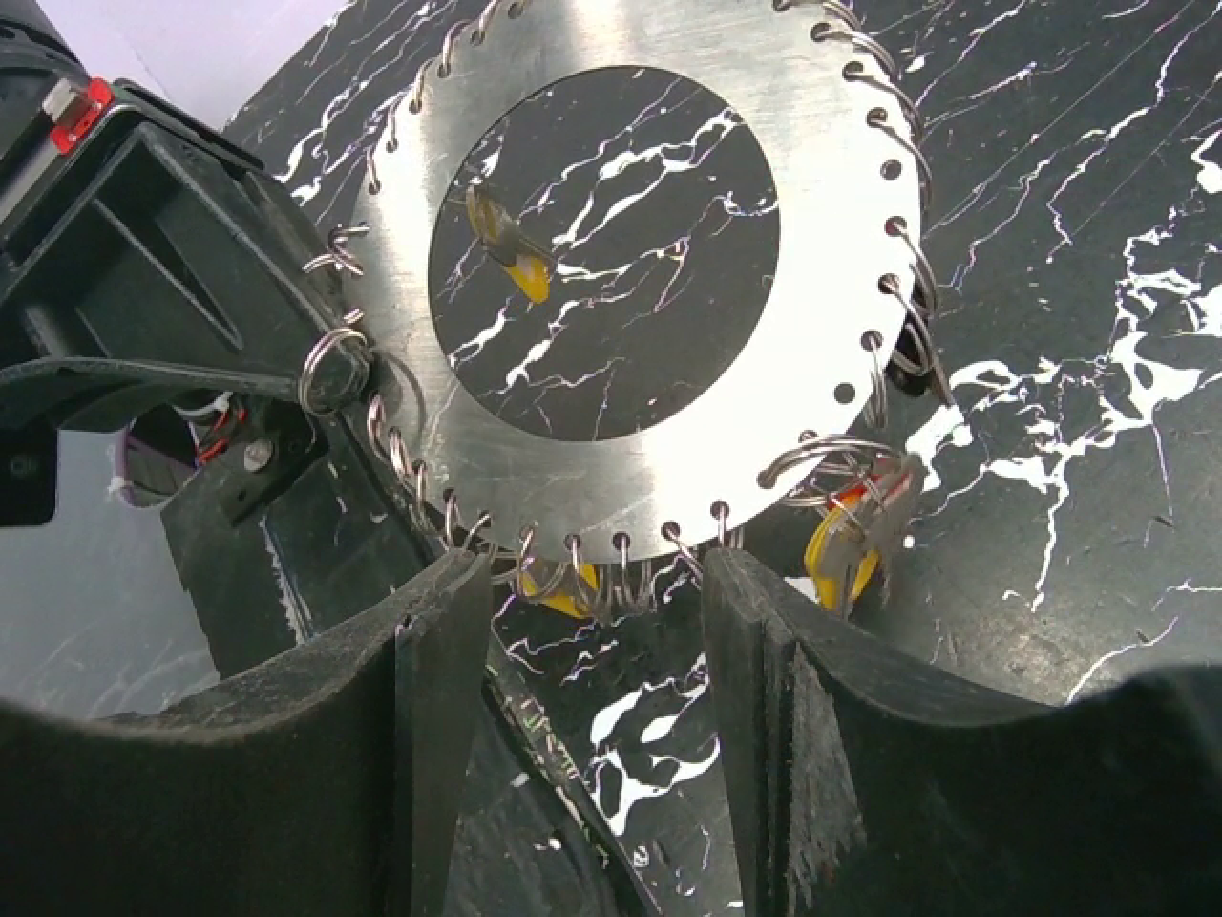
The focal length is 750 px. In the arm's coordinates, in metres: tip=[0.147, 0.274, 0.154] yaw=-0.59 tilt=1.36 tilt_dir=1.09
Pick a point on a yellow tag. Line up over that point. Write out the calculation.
Yellow tag: at (527, 581)
Where the gripper would land: (594, 565)
Gap right in the image ≈ -0.019 m
Gap up in the image ≈ 0.000 m
Image right, in the arm's axes = (cos(yaw), sin(yaw)) = (cos(-0.59), sin(-0.59)) = (0.831, -0.556)
Image up, in the arm's axes = (-sin(yaw), cos(yaw)) = (0.556, 0.831)
Move = gap right × image right + gap up × image up = -0.019 × (0.831, -0.556) + 0.000 × (0.556, 0.831) = (-0.016, 0.011) m
Target = tip + move = (0.147, 0.274) + (-0.016, 0.011) = (0.131, 0.285) m
Length of the move = √((-0.016)² + 0.011²) = 0.019 m
Lined up to begin with (within 0.02 m)? 0.019 < 0.02, so yes
